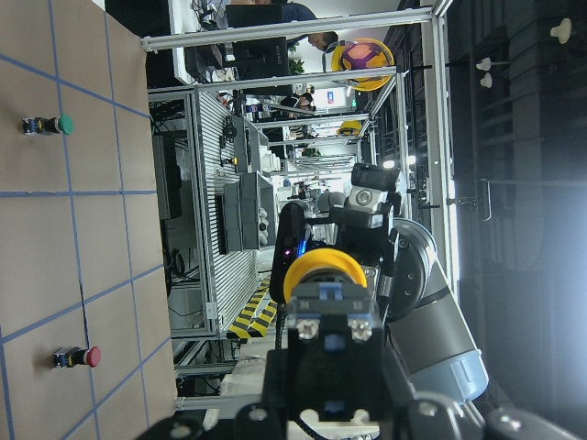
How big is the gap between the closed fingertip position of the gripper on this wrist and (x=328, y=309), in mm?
37

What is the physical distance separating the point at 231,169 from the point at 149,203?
1250mm

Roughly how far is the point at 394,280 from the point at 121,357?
975mm

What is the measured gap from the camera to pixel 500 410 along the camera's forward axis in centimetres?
10.4

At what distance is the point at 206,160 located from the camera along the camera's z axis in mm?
2029

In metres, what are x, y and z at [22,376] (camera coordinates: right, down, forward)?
(-0.474, 0.268, 0.734)

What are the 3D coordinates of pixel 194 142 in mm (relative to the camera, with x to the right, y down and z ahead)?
(-472, -370, 1985)

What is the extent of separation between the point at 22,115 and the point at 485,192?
1224mm

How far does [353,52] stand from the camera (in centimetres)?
205.1

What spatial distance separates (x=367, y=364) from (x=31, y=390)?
83.9cm

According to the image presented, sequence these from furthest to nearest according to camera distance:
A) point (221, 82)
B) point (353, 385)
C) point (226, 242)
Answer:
point (226, 242), point (221, 82), point (353, 385)

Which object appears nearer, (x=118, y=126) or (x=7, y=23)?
(x=7, y=23)

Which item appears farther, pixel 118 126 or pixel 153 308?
pixel 153 308

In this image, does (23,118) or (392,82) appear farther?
(392,82)

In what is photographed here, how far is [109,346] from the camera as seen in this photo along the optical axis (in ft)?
3.359

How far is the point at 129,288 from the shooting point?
1153 mm

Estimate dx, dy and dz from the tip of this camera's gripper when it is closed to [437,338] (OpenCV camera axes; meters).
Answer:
(0.124, 0.056, 0.253)

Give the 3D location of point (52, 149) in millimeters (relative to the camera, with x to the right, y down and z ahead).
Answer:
(-492, -146, 859)

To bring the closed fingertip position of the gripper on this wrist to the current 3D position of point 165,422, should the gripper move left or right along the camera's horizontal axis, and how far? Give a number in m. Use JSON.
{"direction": "left", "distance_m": 0.044}

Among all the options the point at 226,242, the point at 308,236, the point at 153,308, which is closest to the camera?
the point at 308,236

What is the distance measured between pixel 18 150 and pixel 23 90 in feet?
0.387

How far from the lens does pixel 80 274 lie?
0.928m

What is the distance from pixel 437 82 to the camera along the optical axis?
1.302 meters

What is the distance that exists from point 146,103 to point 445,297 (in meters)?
1.196

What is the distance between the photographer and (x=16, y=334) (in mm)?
725

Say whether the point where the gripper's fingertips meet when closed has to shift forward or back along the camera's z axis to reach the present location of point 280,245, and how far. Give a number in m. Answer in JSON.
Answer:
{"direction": "forward", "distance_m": 0.200}

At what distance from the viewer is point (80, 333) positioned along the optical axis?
914mm
